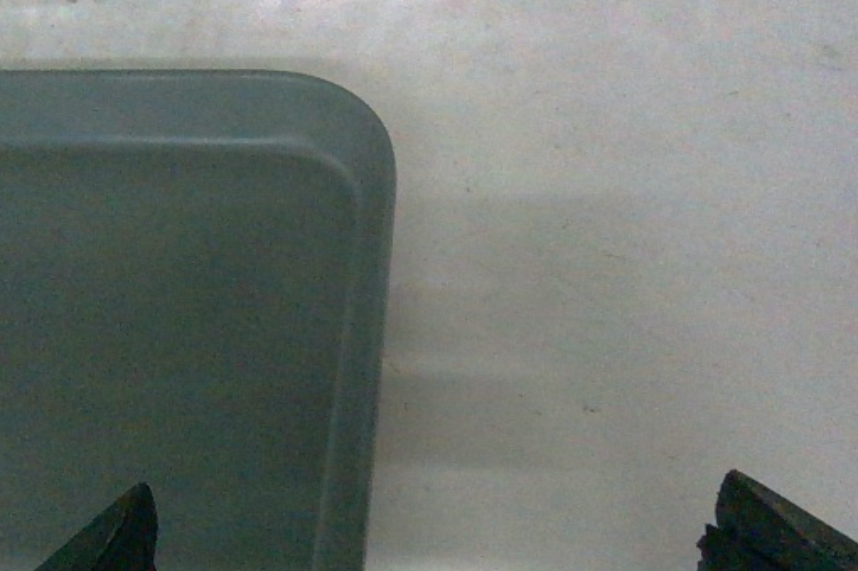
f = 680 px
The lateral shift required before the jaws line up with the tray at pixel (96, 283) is 7 centimetres to the left.
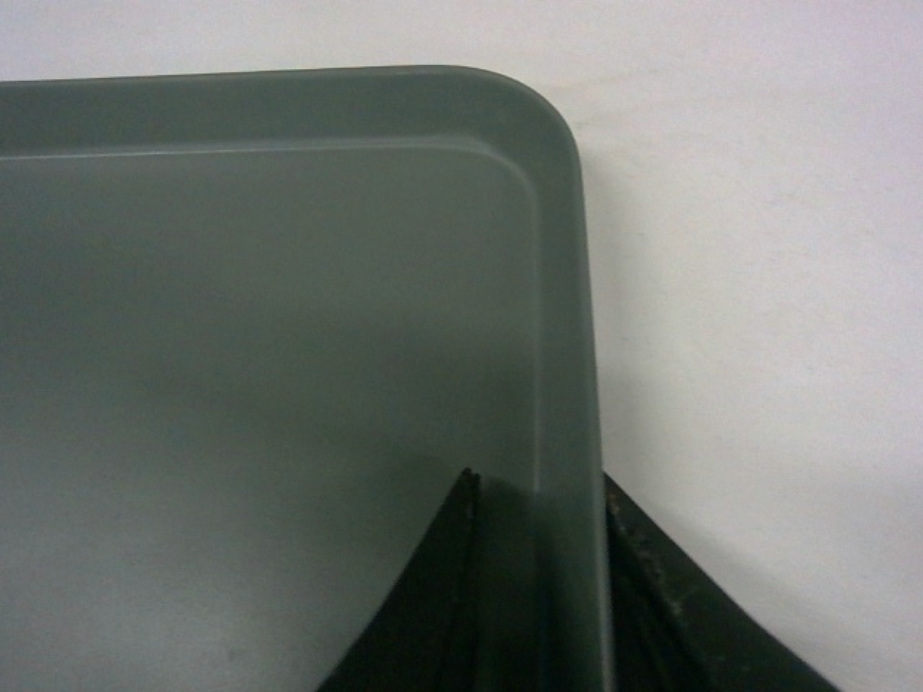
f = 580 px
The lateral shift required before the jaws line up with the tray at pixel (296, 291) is 5 centimetres to the left.
